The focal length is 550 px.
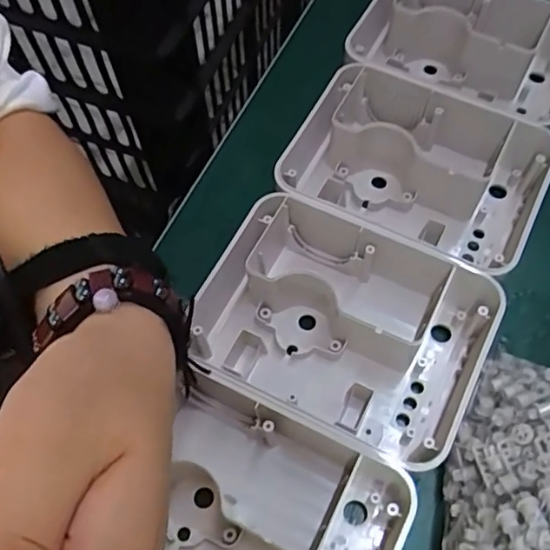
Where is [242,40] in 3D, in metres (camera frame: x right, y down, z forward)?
(-0.029, -0.215, 0.527)

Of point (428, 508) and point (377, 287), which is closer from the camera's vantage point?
point (428, 508)

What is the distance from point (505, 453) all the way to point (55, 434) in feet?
0.548

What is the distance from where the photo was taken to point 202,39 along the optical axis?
1.496 ft

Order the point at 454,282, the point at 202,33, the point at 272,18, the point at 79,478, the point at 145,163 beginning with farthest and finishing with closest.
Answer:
the point at 272,18 > the point at 145,163 > the point at 202,33 > the point at 454,282 > the point at 79,478

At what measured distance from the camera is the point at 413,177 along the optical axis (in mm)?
298

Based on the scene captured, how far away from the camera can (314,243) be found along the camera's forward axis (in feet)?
0.966

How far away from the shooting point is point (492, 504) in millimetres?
205

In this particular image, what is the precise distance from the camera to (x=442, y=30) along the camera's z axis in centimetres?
34.9

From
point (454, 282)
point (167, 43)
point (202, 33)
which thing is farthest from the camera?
point (202, 33)

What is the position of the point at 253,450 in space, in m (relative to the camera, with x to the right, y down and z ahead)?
(-0.010, 0.082, 0.255)

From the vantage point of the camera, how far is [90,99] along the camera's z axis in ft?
1.526

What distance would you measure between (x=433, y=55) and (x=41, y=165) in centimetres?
25.1

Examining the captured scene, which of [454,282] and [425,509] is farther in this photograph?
[454,282]

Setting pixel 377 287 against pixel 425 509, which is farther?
pixel 377 287

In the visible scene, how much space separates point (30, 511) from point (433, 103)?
276mm

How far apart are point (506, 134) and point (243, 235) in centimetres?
15.6

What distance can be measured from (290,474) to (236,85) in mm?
419

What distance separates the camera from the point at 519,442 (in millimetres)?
208

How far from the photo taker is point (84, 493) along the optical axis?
5.06 inches

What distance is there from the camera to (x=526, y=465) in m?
0.198

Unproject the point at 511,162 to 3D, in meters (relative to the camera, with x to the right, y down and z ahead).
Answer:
(0.135, -0.063, 0.315)

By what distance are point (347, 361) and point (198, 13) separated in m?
0.299
